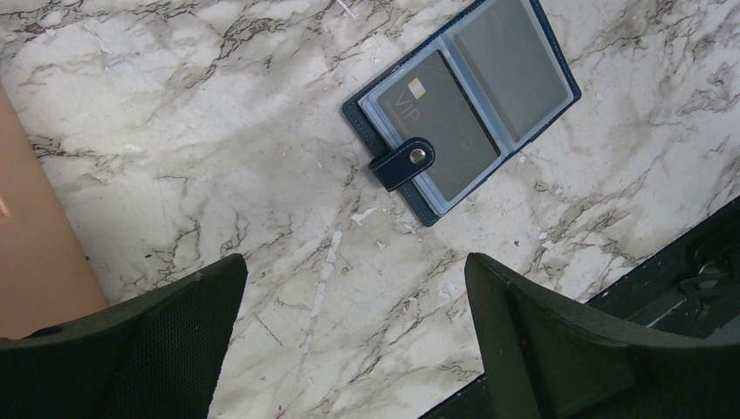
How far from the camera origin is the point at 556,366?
0.259 feet

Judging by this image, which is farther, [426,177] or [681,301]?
[681,301]

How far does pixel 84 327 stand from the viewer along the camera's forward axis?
0.254ft

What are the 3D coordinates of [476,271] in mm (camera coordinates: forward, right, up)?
(136, 37, -20)

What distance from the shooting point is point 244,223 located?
236mm

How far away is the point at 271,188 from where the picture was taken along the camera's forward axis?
9.30 inches

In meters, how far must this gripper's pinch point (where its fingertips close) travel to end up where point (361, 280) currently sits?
0.122

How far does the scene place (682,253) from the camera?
36.2cm

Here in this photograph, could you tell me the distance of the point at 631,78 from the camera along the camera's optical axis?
30.0 centimetres

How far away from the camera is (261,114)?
22.5 centimetres

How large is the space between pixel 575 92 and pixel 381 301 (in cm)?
21.2

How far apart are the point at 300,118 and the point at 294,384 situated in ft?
0.606

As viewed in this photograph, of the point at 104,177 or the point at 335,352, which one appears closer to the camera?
the point at 104,177

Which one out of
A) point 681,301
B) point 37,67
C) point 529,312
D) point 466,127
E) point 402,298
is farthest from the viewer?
point 681,301

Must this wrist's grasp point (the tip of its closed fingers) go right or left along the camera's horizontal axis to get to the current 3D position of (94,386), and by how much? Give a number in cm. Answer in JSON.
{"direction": "left", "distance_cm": 4.3}

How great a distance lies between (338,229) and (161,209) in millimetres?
107

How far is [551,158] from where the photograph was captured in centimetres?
29.3

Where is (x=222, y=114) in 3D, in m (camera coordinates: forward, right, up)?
(0.219, -0.088, 0.058)

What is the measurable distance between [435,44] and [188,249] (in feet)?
0.653

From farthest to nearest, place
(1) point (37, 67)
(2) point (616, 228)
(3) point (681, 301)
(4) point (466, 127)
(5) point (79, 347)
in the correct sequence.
(3) point (681, 301) → (2) point (616, 228) → (4) point (466, 127) → (1) point (37, 67) → (5) point (79, 347)

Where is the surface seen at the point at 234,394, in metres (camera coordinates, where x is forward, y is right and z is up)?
(0.257, -0.095, -0.123)

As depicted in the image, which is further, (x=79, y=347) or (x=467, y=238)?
(x=467, y=238)

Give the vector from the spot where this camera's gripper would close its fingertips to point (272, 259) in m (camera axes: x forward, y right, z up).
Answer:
(0.097, -0.058, -0.011)

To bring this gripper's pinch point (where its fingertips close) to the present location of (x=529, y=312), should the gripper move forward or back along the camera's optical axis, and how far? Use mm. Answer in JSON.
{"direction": "back", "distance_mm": 57}

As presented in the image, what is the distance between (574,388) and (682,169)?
366mm

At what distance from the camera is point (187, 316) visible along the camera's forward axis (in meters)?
0.101

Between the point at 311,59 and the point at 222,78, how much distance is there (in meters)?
0.052
